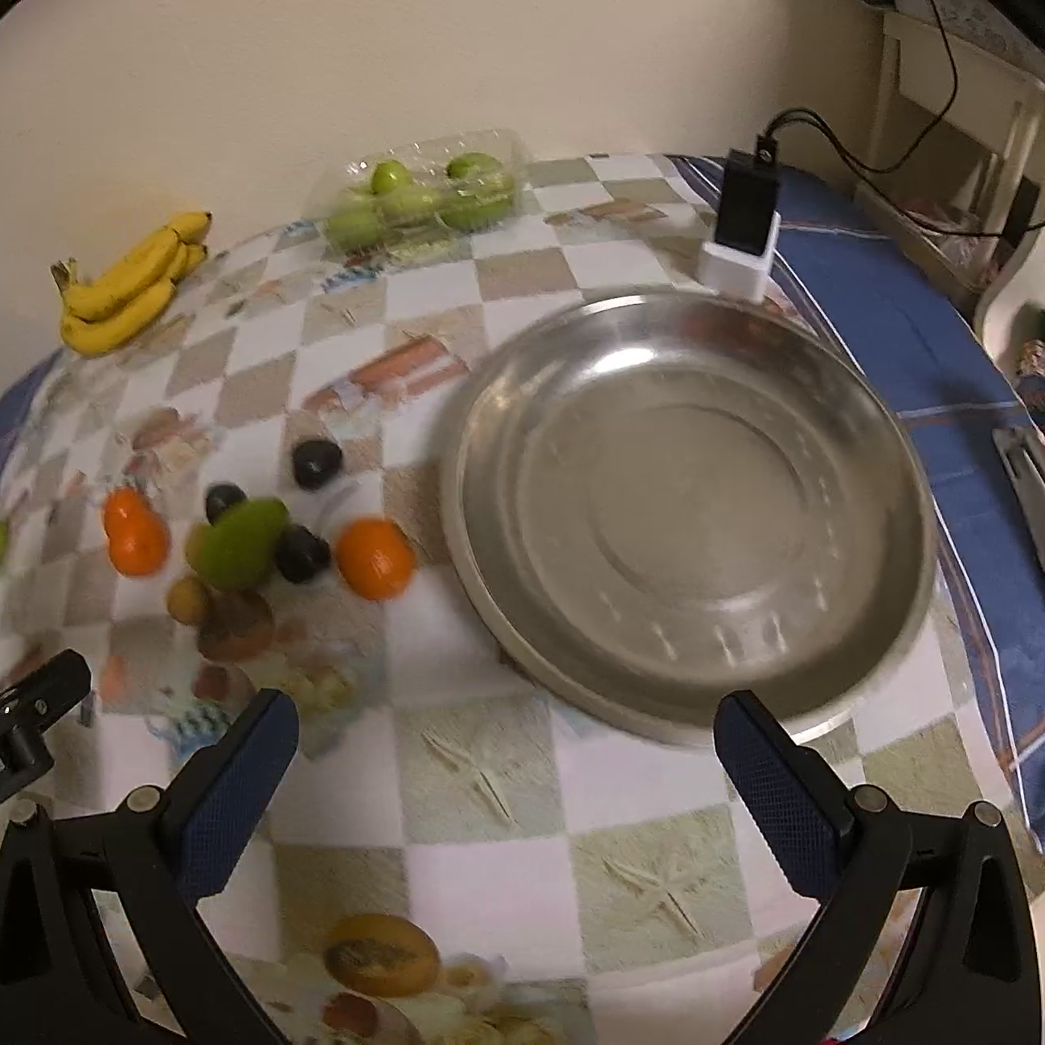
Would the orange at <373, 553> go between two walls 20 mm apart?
No

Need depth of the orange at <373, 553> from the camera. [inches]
7.9 in

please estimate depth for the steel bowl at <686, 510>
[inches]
8.8 in

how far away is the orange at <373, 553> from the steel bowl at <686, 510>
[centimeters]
14.4 cm

